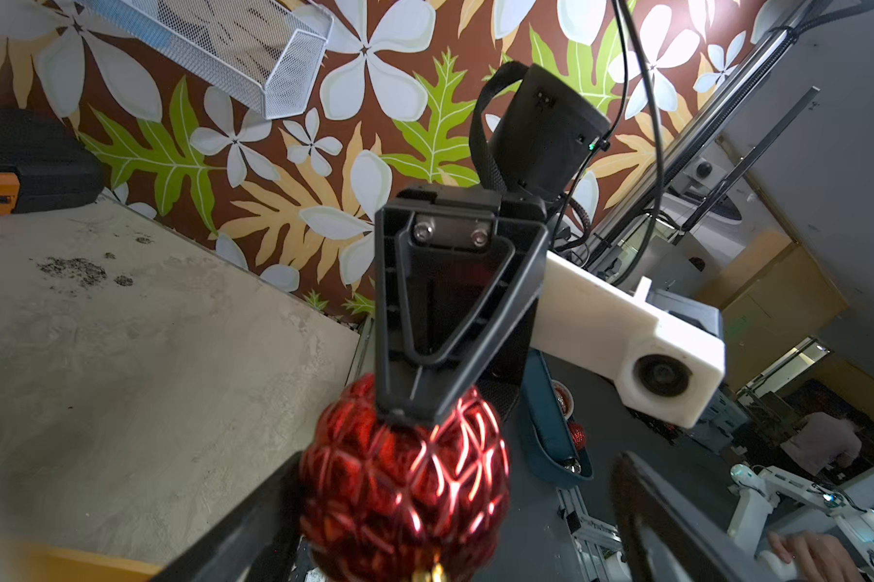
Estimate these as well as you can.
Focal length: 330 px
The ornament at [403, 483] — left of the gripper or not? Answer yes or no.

yes

